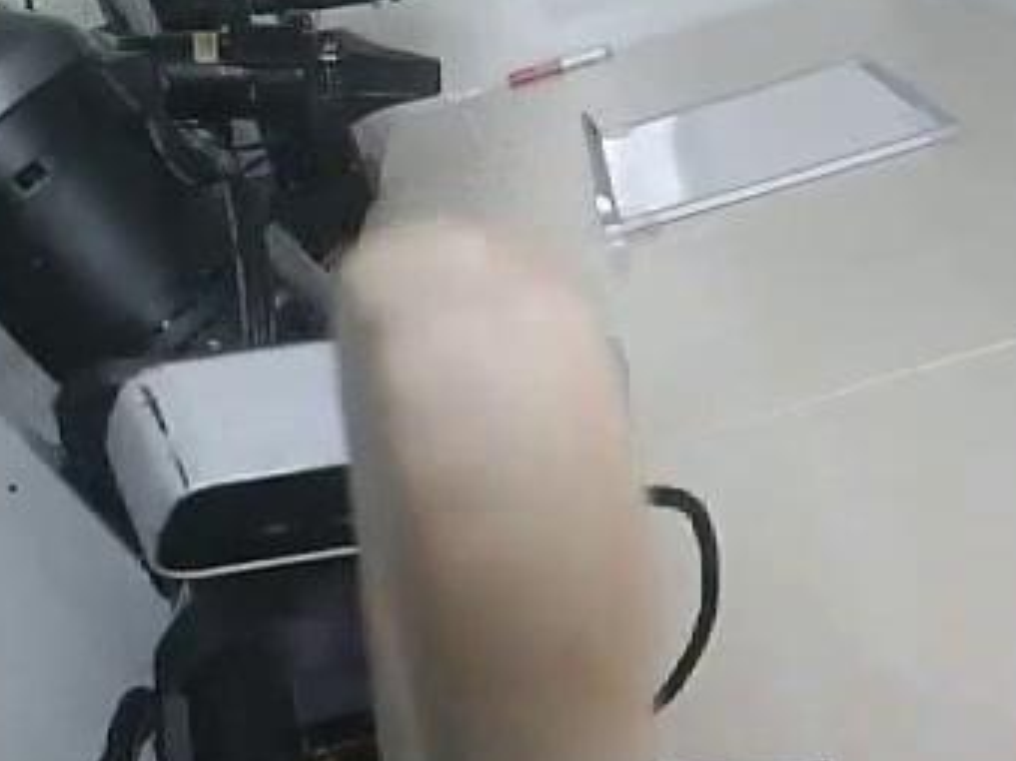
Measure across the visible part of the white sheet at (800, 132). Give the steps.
Real span ≈ 31.4 cm
Endpoints: (595, 178), (928, 105)
Apparent span = √((928 - 595)² + (178 - 105)²) = 341 px
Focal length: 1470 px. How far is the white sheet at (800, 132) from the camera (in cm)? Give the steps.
Distance from the camera = focal length × real span / apparent span = 1470 × 31.4 / 341 = 135.4 cm
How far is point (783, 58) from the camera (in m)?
1.665
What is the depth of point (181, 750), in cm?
25.0
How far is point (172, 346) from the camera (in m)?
0.301
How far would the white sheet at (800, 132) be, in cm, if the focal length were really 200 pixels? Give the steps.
Distance from the camera = focal length × real span / apparent span = 200 × 31.4 / 341 = 18.4 cm
